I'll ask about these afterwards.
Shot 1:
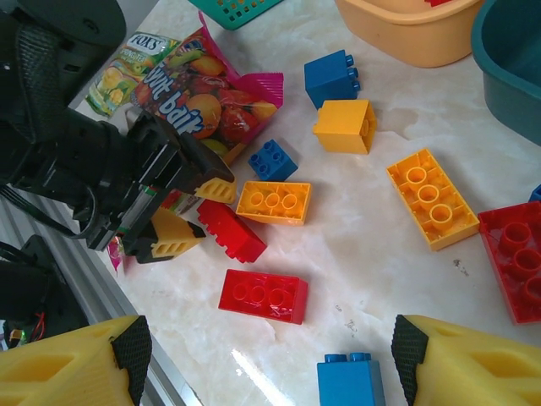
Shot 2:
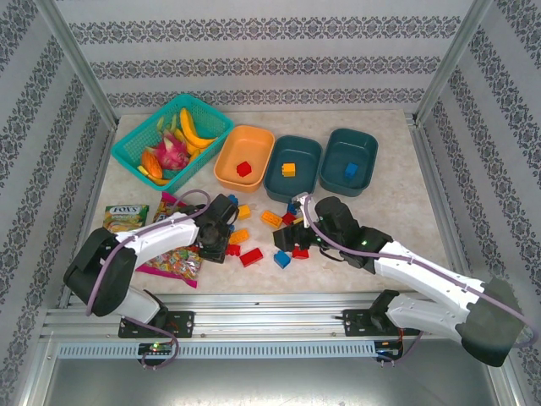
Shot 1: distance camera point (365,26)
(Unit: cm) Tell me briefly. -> The picture puts point (365,26) at a depth of 28.4 cm.
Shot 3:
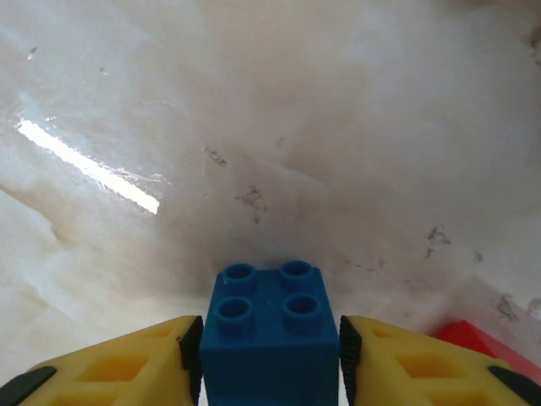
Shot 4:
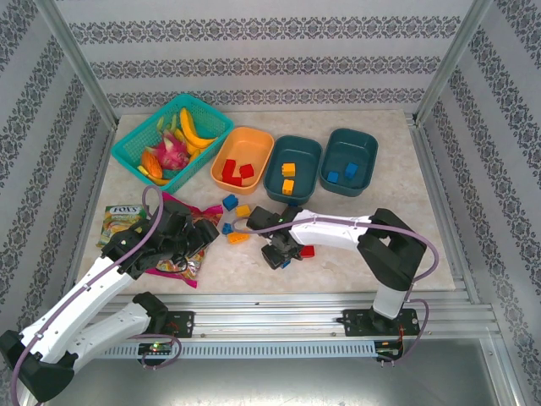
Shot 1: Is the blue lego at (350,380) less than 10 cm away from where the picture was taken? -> No
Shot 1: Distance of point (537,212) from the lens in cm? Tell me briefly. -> Looking through the camera, point (537,212) is about 18.7 cm away.
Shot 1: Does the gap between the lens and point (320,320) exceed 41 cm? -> No
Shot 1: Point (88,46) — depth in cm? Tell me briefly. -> Judging by eye, point (88,46) is 13.1 cm from the camera.
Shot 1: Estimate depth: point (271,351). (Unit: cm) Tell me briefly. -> Along the camera's viewing axis, point (271,351) is 25.0 cm out.
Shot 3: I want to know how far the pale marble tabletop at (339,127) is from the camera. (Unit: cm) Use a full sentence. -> The camera sees the pale marble tabletop at (339,127) at a depth of 8.7 cm.
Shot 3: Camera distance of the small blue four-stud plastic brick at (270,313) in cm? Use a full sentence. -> The small blue four-stud plastic brick at (270,313) lies at roughly 8.3 cm from the camera.
